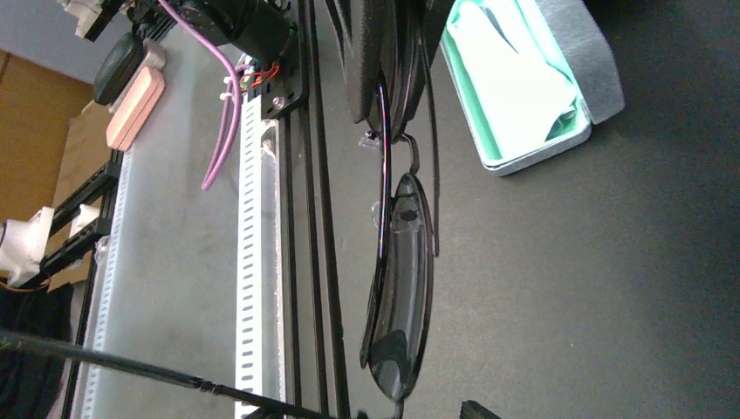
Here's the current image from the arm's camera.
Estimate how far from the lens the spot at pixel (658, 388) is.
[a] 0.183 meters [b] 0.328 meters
[a]
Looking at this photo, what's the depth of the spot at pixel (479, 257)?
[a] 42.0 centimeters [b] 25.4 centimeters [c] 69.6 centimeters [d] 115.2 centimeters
[b]
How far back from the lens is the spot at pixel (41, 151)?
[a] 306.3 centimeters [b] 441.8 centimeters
[a]
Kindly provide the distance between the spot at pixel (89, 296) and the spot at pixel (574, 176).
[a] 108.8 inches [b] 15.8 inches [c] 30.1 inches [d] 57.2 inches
[c]
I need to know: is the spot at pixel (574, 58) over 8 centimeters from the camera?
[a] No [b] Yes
[b]
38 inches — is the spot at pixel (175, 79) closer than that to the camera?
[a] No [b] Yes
[b]
